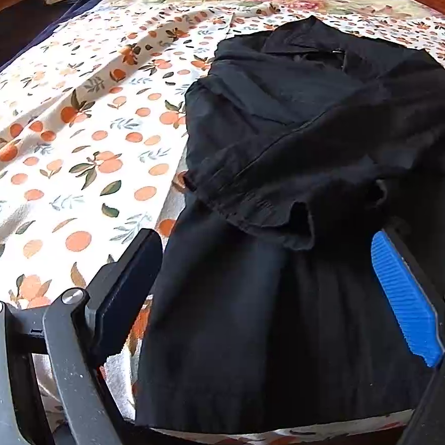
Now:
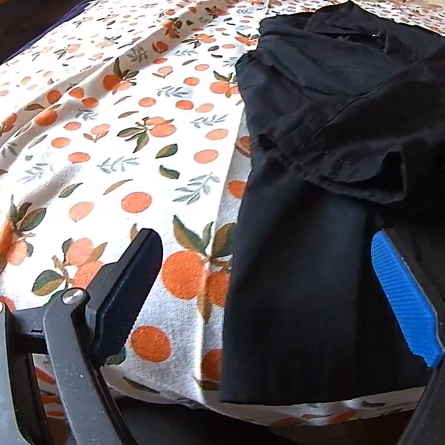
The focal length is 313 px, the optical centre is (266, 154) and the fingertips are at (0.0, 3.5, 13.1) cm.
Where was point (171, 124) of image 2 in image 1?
[119, 158]
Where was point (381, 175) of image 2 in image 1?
[294, 221]
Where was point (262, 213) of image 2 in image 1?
[183, 255]
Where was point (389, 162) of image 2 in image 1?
[299, 209]
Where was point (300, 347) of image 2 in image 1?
[209, 383]
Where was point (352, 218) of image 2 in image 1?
[272, 260]
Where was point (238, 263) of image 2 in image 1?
[157, 303]
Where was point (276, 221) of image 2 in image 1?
[195, 263]
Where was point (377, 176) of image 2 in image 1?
[286, 224]
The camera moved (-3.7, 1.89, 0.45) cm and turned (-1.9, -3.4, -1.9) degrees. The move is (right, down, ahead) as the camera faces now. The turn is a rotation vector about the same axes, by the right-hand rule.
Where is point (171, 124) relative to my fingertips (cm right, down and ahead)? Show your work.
Match in image 1: (119, 158)
Lens distortion: too large to triangulate
Depth by eye ≈ 28.4 cm
Right of the camera ≈ -8.9 cm
Down from the camera ≈ -2.8 cm
Offset = (right, down, depth) − fingertips = (-8.9, -2.8, 28.4) − (0.0, 3.5, 13.1) = (-8.9, -6.3, 15.3) cm
Between the fingers? no
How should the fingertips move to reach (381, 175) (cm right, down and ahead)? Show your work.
Match in image 1: (294, 221)
Lens distortion: too large to triangulate
Depth by eye ≈ 15.9 cm
Right of the camera ≈ 6.2 cm
Down from the camera ≈ 1.2 cm
Offset = (right, down, depth) − fingertips = (6.2, 1.2, 15.9) − (0.0, 3.5, 13.1) = (6.2, -2.3, 2.8) cm
Between the fingers? no
